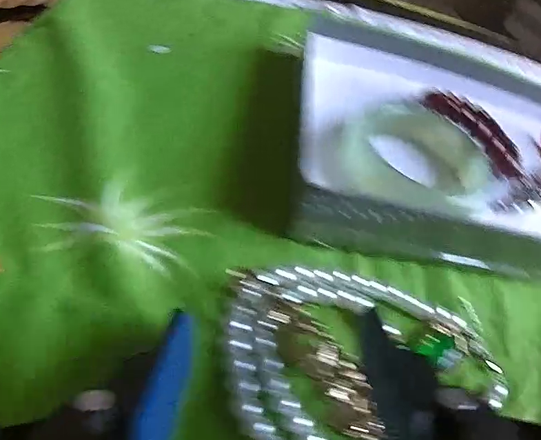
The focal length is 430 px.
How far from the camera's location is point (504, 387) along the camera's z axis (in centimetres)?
14.1

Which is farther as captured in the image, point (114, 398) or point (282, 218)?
point (282, 218)

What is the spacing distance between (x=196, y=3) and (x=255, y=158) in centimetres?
19.9

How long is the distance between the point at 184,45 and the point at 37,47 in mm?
103

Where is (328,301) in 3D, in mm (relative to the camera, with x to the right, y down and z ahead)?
(21, 30, 153)

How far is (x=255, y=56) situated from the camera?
0.271 m

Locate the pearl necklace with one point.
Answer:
(272,381)

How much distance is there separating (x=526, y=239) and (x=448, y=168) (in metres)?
0.070

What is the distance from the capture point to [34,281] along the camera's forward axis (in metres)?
0.139

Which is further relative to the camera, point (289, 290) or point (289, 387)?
point (289, 290)

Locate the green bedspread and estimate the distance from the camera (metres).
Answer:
[154, 147], 0.195 metres

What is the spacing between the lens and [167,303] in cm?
14.5

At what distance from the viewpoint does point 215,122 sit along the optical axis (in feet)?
0.707

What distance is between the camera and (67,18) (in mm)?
267

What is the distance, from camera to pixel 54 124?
0.628 ft

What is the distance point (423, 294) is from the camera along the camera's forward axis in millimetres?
165

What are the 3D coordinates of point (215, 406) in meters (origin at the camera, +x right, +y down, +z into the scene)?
(-0.017, 0.059, 0.124)

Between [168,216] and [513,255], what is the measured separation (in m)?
0.149

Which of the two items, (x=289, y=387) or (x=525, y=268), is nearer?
(x=289, y=387)
